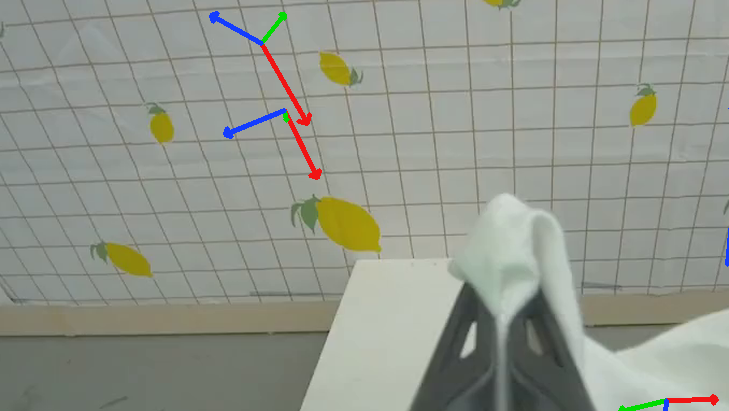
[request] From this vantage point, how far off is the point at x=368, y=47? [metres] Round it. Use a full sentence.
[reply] From where the picture was taken, the point at x=368, y=47 is about 0.62 metres away.
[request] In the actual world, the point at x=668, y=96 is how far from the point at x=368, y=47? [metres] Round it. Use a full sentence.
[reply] distance from the point at x=668, y=96 to the point at x=368, y=47 is roughly 0.36 metres
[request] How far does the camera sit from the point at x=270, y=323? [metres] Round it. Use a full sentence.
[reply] From where the picture was taken, the point at x=270, y=323 is about 0.89 metres away.
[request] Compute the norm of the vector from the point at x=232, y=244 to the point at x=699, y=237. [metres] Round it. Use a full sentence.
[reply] The distance from the point at x=232, y=244 to the point at x=699, y=237 is 0.67 metres.
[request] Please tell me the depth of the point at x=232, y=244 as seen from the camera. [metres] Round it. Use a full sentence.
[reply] Along the camera's viewing axis, the point at x=232, y=244 is 0.81 metres out.
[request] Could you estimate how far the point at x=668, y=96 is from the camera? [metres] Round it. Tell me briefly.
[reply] The scene depth at the point at x=668, y=96 is 0.57 metres.
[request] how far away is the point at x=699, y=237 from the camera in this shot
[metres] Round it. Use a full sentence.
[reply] The point at x=699, y=237 appears at a camera distance of 0.65 metres.
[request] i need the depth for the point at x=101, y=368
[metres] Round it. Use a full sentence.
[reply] The distance from the camera to the point at x=101, y=368 is 0.93 metres.
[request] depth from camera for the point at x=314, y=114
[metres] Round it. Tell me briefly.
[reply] The point at x=314, y=114 sits 0.68 metres from the camera.
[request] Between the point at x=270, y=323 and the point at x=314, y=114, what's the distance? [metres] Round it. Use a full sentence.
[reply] The direct distance between the point at x=270, y=323 and the point at x=314, y=114 works out to 0.38 metres.
